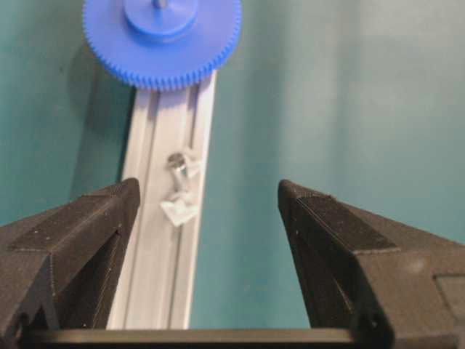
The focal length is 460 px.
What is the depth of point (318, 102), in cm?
35.9
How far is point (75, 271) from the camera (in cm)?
10.8
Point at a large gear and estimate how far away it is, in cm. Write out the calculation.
Pixel: (165, 49)
Edge pixels: (89, 45), (235, 45)
Size in the image = 235 - 89 = 146 px
Physical size ≈ 10.2 cm
Depth = focal length · physical size / size in the image = 460 · 10.2 / 146 = 32.1 cm
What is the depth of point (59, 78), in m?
0.362
